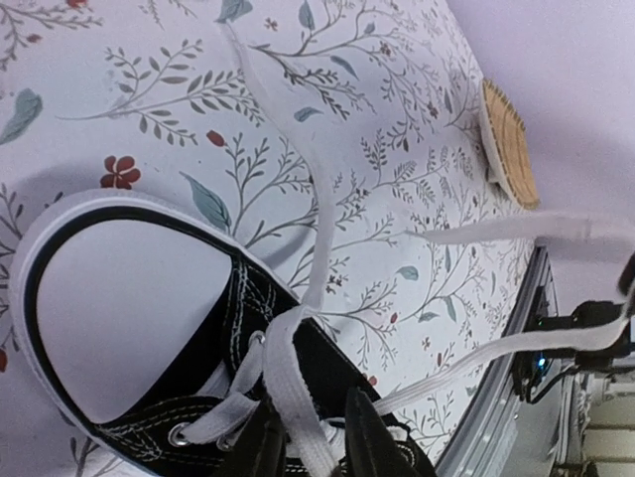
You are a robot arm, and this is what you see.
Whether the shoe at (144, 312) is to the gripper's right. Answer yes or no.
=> no
